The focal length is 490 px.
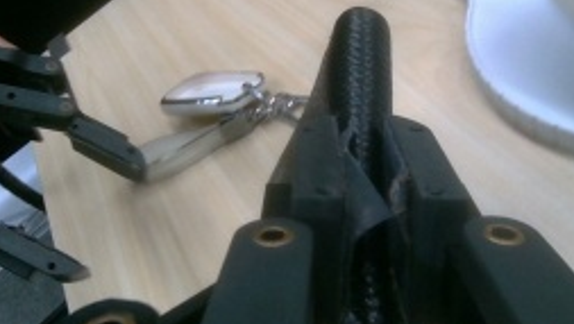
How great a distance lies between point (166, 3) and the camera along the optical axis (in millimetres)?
446

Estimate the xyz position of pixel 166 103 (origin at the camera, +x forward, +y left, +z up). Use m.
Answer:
(0.320, 0.077, 0.038)

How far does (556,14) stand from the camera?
23.5cm

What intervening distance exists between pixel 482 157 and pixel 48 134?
0.34m

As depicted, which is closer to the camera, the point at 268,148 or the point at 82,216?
the point at 268,148

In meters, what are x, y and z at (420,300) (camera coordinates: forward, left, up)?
(0.079, -0.021, -0.022)

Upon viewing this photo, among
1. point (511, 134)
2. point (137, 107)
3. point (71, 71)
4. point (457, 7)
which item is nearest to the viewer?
point (511, 134)

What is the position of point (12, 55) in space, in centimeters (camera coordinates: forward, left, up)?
(22.9, 12.6, 4.9)

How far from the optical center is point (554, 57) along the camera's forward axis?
22.3cm

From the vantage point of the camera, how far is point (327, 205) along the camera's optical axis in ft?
0.25

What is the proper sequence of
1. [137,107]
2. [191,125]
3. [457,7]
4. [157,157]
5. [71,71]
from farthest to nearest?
[71,71], [137,107], [191,125], [157,157], [457,7]

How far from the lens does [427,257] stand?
77mm

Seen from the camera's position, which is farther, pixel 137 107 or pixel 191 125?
pixel 137 107

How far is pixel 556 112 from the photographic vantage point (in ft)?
0.68

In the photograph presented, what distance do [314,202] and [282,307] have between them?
0.072 ft

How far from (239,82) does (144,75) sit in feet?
0.41

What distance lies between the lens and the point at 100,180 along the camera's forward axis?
0.35m

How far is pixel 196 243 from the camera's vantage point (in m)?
0.28

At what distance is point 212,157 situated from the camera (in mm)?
311

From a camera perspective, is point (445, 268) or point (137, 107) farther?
point (137, 107)

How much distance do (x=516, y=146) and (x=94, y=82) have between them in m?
0.34

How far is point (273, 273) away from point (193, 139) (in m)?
0.25

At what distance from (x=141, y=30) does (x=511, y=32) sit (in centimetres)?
31.8
